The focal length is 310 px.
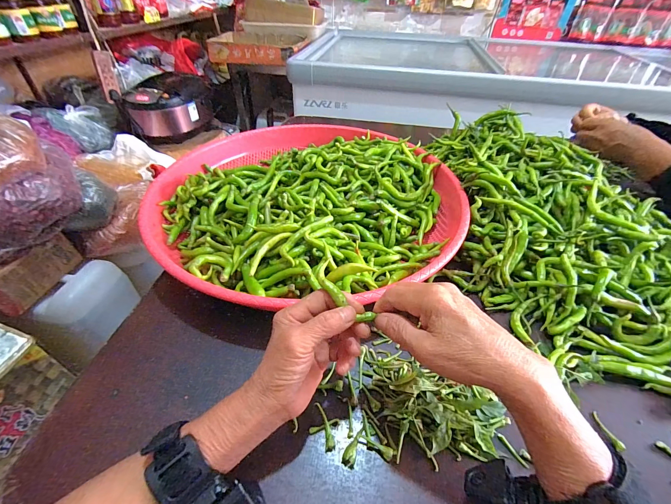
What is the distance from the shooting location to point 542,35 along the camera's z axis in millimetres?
1693

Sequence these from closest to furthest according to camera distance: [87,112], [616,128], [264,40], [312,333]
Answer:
[312,333], [616,128], [87,112], [264,40]

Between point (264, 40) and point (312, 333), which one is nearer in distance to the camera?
point (312, 333)

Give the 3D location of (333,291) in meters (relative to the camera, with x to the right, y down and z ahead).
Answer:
(-0.001, 0.034, 0.270)

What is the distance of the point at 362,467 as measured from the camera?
0.281 meters

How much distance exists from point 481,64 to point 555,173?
1.725 meters

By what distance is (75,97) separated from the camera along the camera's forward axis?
1.210m

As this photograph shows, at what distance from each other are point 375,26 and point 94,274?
6.291 ft

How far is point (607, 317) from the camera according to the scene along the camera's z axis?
1.251 ft

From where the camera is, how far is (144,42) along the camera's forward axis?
148.9cm

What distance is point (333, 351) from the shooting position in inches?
11.52

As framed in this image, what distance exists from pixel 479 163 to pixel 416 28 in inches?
69.37

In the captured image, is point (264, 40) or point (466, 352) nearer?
point (466, 352)

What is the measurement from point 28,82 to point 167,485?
1708 millimetres

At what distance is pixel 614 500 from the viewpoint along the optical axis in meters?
0.175

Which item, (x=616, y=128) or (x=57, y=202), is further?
(x=57, y=202)

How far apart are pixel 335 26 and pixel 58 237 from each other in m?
1.836

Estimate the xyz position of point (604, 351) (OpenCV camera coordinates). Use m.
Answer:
(0.322, 0.119, 0.368)

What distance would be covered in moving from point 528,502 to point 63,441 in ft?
1.284

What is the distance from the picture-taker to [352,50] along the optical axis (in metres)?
1.867

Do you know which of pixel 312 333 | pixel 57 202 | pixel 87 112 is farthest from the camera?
pixel 87 112

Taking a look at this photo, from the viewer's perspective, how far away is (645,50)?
1621 mm

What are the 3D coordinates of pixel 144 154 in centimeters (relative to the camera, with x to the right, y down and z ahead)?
(-64.9, -33.1, 104.4)
